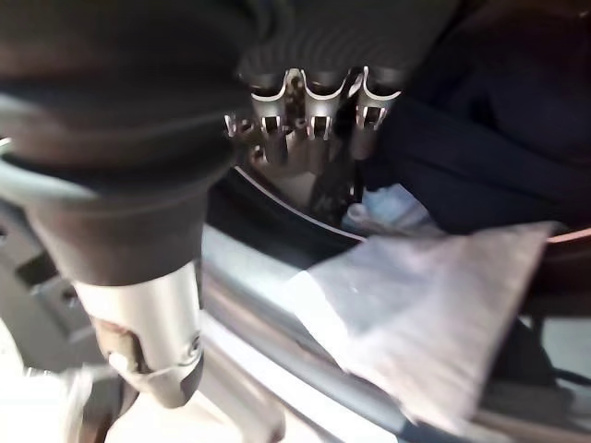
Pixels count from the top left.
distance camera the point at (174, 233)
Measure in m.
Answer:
about 0.067 meters
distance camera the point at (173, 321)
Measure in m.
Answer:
about 0.083 meters
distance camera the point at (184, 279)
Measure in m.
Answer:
about 0.079 meters
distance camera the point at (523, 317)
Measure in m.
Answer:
about 0.128 meters
